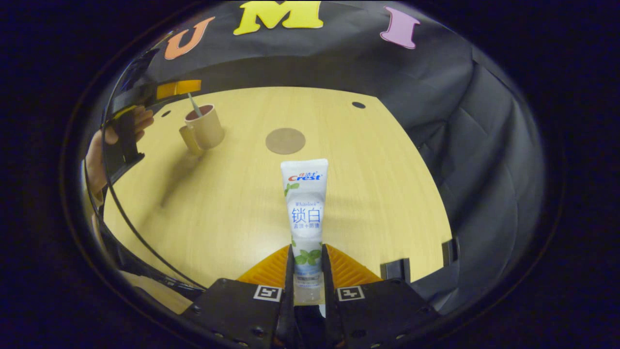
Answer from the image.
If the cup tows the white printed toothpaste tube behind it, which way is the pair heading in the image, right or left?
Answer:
Left
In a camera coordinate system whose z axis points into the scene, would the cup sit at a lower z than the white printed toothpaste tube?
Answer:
No
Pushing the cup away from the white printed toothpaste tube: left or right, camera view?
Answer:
Left
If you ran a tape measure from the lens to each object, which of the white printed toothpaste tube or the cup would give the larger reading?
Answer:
The cup
